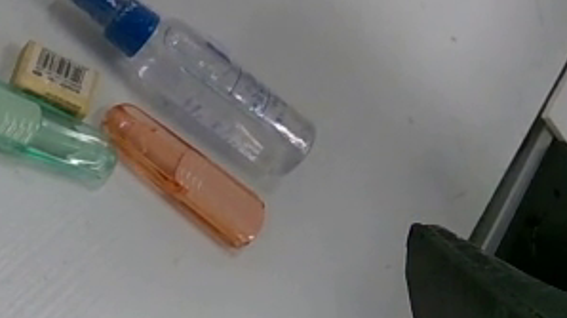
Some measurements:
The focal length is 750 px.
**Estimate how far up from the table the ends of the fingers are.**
~14.7 cm

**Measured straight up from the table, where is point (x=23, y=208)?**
~0.0 cm

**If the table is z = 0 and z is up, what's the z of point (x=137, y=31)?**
~2.3 cm

